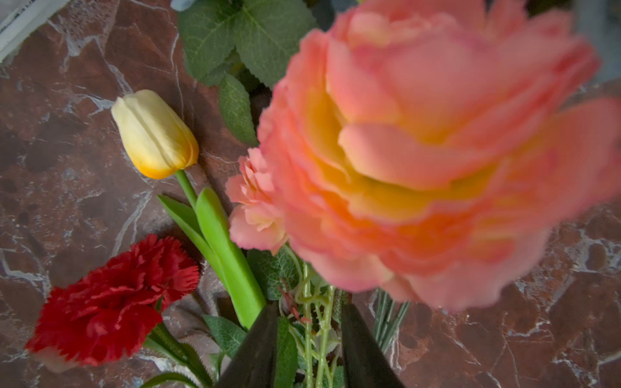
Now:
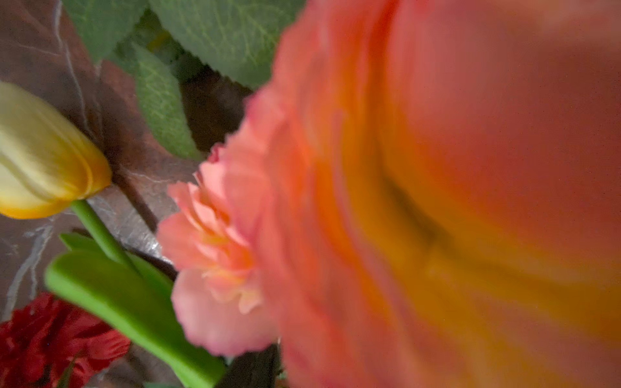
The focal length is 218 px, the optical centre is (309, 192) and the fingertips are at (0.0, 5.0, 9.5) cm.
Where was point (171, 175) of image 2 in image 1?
[237, 158]
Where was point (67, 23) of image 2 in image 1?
[179, 53]
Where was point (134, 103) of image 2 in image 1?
[217, 106]
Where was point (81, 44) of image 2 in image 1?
[187, 66]
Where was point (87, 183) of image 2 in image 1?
[189, 158]
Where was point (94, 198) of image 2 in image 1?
[186, 171]
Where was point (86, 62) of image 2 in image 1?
[188, 78]
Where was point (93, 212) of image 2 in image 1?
[186, 178]
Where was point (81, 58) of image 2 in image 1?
[185, 75]
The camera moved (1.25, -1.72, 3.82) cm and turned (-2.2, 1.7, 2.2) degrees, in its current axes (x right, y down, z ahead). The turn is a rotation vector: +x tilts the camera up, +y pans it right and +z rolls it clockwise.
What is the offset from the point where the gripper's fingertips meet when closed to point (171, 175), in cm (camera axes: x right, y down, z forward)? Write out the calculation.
In image 1: (237, 158)
Lens distortion: small
With the camera's turn undone = (237, 158) rotated by (2.2, -1.7, -2.2) degrees = (228, 152)
Disparity in x = 228 - 171 = 57 px
Pixels from centre = 228 - 309 = -81 px
Depth = (focal length * move right - pixels from centre * move ahead) / disparity = (218 * 1.25 - (-81) * 3.82) / 57 = (272.5 - (-309.42)) / 57 = 581.92 / 57 = 10.2 cm
Right of the camera = (x - centre x) * depth / focal length = (171 - 309) * 10.2 / 218 = -6.5 cm
Down from the camera = (y - centre y) * depth / focal length = (175 - 192) * 10.2 / 218 = -0.8 cm
From the fingertips = (right, down, depth) - fingertips = (-6.5, -0.8, 10.2) - (0.0, 5.0, 9.5) = (-6.5, -5.8, 0.7) cm
Between the fingers? no
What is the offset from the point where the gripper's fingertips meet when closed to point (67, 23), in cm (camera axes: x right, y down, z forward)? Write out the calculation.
In image 1: (179, 53)
Lens distortion: small
With the camera's turn undone = (179, 53) rotated by (2.2, -1.7, -2.2) degrees = (161, 44)
Disparity in x = 161 - 67 = 94 px
Pixels from centre = 161 - 309 = -148 px
Depth = (focal length * move right - pixels from centre * move ahead) / disparity = (218 * 1.25 - (-148) * 3.82) / 94 = (272.5 - (-565.36)) / 94 = 837.86 / 94 = 8.9 cm
Right of the camera ~ -9.9 cm
Down from the camera ~ -6.5 cm
From the fingertips = (right, down, depth) - fingertips = (-9.9, -6.5, 8.9) - (0.0, 5.0, 9.5) = (-9.9, -11.5, -0.6) cm
Between the fingers? no
